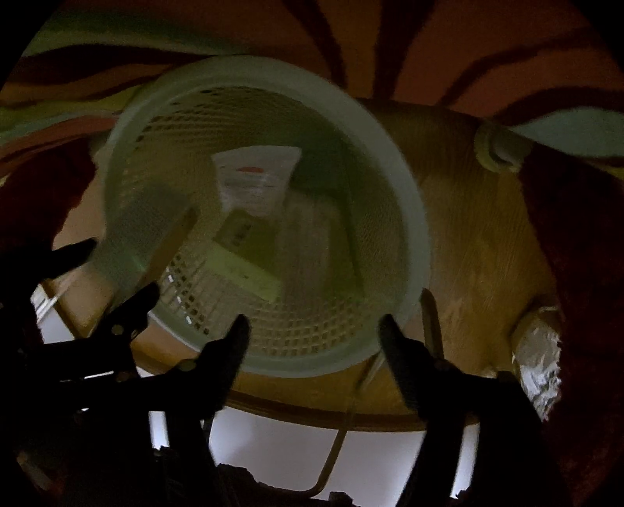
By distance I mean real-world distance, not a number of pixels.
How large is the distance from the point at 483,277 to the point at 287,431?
0.794 m

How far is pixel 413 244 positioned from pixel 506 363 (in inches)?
29.58

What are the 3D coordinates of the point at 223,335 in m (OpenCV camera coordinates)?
(-0.093, 0.080, 0.223)

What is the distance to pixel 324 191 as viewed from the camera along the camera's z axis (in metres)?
0.243

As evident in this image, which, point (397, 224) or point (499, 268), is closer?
point (397, 224)

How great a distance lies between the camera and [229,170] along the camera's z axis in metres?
0.221

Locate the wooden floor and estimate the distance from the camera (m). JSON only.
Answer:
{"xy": [480, 242], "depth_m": 0.340}

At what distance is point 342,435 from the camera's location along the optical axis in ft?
2.106

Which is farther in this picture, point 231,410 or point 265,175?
point 231,410

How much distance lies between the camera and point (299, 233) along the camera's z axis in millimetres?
241

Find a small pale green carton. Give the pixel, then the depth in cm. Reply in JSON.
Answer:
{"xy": [242, 265], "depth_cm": 22.7}

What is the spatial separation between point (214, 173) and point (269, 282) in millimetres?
137

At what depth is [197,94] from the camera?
0.106 meters

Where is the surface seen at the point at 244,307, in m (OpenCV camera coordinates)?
(-0.076, 0.054, 0.246)

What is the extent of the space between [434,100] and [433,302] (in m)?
0.300

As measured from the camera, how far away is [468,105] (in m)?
0.087

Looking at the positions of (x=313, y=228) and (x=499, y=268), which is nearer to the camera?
(x=313, y=228)

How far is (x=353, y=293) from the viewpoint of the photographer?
0.204 metres

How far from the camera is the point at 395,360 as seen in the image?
0.302 ft

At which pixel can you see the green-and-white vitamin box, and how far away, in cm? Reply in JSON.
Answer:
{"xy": [320, 242], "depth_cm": 23.9}
